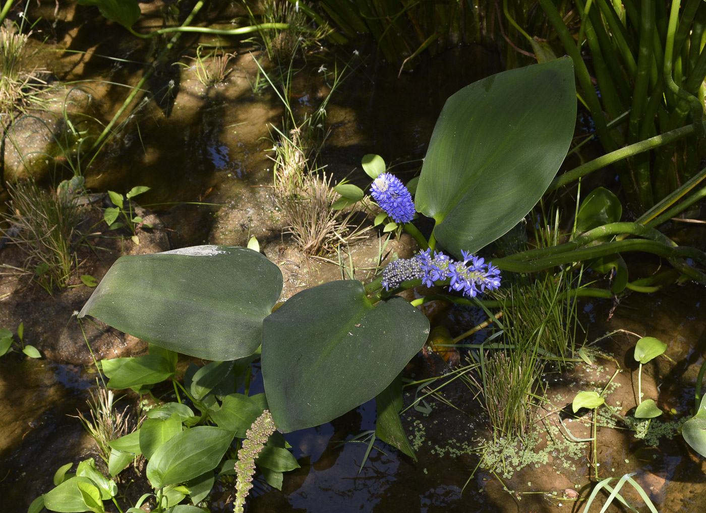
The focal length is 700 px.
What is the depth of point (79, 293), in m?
0.88
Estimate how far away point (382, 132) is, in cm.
106.3
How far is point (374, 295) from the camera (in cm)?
62.6
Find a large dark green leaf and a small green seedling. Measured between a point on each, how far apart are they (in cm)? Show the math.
Large dark green leaf: pixel (190, 299), depth ≈ 61.9 cm
Small green seedling: pixel (592, 405), depth ≈ 70.9 cm
Offset in the image plane ≈ 40.4 cm
Depth offset = 70.9 - 61.9 = 9.0 cm
Distance = √(offset in the image plane² + depth offset²) = √(40.4² + 9.0²) = 41.4 cm
